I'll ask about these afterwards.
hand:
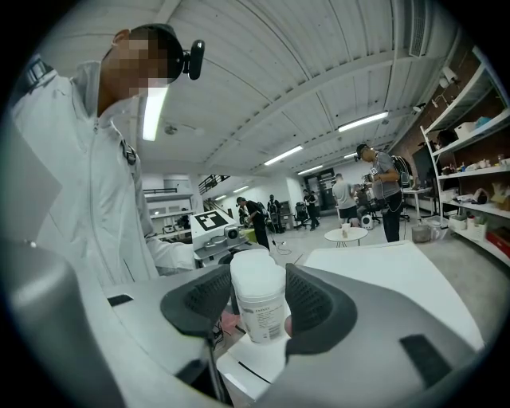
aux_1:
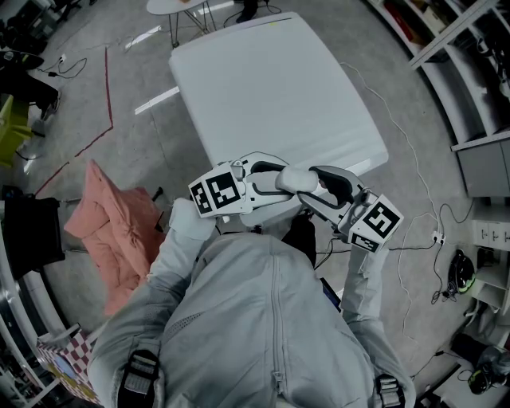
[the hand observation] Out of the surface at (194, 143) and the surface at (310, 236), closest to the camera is the surface at (194, 143).
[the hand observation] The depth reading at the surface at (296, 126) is 9 ft.
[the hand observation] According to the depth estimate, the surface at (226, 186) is 18 ft from the camera.
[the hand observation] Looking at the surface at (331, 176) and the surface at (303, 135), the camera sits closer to the surface at (303, 135).
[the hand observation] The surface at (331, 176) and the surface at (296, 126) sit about 11 ft from each other.
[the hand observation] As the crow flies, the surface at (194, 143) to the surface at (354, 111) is 13 ft.
